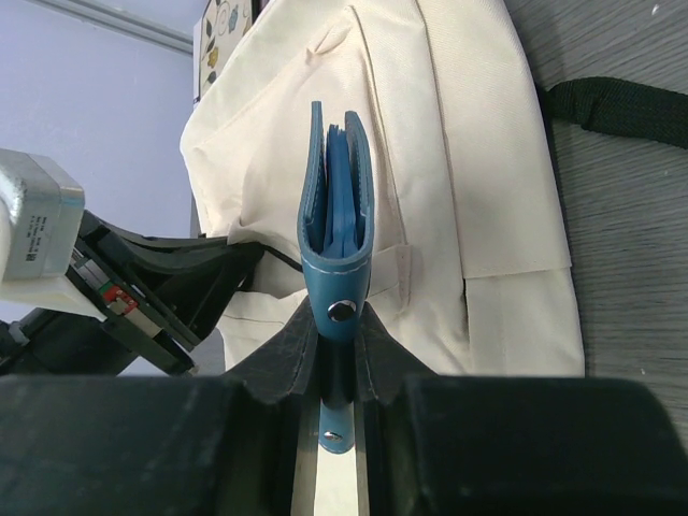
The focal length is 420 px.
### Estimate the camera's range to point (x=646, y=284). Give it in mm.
around 175 mm

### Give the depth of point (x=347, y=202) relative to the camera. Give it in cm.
around 10.2 cm

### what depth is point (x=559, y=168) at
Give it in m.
around 0.210 m

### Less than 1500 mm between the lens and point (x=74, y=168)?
yes

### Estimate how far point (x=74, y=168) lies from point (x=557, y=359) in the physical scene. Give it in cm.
around 79.8 cm

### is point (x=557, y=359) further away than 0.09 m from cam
yes

